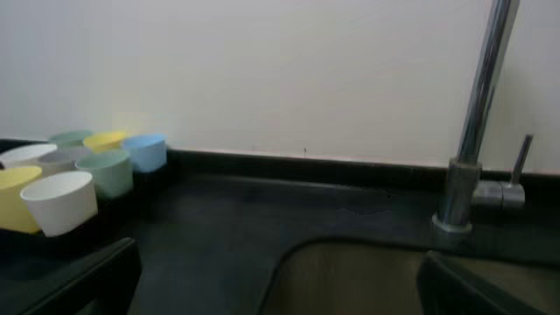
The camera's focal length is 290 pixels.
(1) How far does the arm still need to advance before the fingertips are even with the cup at <59, 197> in m? Digits only.
Solution: 0.200
(2) What lateral offset separates the faucet from the gripper's fingertips in m?
Solution: 0.227 right
(3) Quick one: lateral offset from the jaws to the cup at <59, 197> in m?
Solution: 0.263 left
(4) What forward advance puts the fingertips level with the faucet in m? Digits only.
Solution: 0.234
